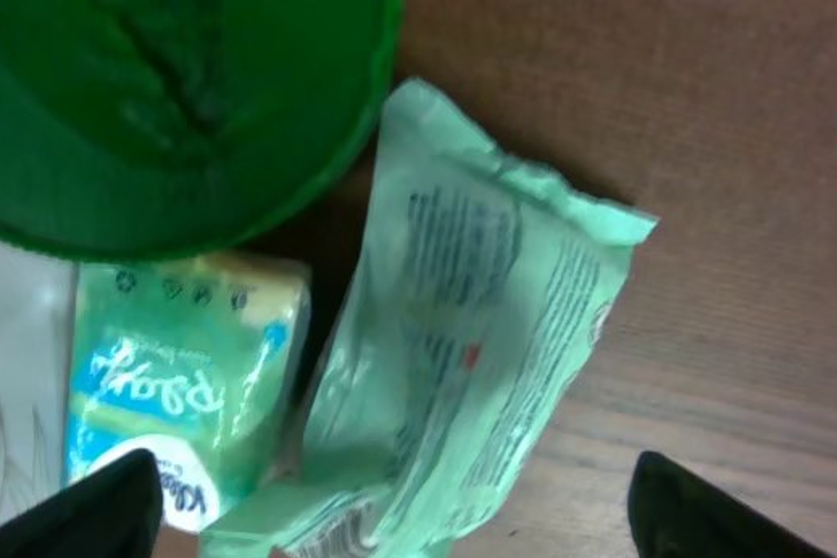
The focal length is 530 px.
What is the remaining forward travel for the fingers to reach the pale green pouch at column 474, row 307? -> 3.2cm
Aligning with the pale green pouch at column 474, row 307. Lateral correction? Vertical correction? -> 1.9cm to the right and 1.9cm up
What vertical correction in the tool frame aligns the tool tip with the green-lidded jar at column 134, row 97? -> 6.6cm up
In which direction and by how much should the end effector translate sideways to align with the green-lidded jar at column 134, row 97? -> 2.8cm to the left
